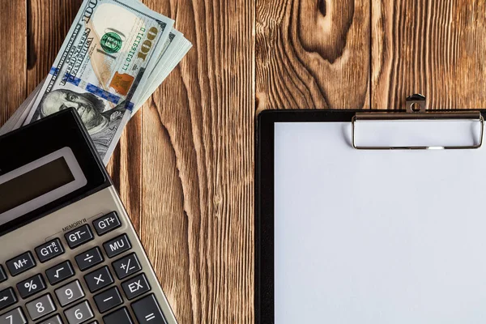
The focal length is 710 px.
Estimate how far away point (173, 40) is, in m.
0.560
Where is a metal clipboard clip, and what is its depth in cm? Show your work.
Pixel: (419, 114)
Edges: (351, 122), (483, 122)
Size in the image = 483 - 351 = 132 px
Real size: about 10.2 cm
Depth = focal length * real size / size in the image = 710 * 10.2 / 132 = 54.9 cm
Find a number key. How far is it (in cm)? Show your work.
Pixel: (40, 307)
Edges: (28, 313), (53, 301)
Size in the image = sqrt((53 - 28)^2 + (313 - 301)^2) = 28 px
Real size: about 1.8 cm
Depth = focal length * real size / size in the image = 710 * 1.8 / 28 = 45.6 cm
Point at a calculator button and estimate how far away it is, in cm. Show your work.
Pixel: (70, 293)
Edges: (57, 299), (81, 287)
Size in the image = sqrt((81 - 57)^2 + (299 - 287)^2) = 27 px
Real size: about 1.8 cm
Depth = focal length * real size / size in the image = 710 * 1.8 / 27 = 47.3 cm
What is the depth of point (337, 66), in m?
0.562
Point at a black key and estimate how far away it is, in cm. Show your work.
Pixel: (99, 279)
Edges: (86, 283), (110, 274)
Size in the image = sqrt((110 - 86)^2 + (283 - 274)^2) = 26 px
Real size: about 1.8 cm
Depth = focal length * real size / size in the image = 710 * 1.8 / 26 = 49.2 cm
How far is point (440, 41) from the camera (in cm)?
56.0
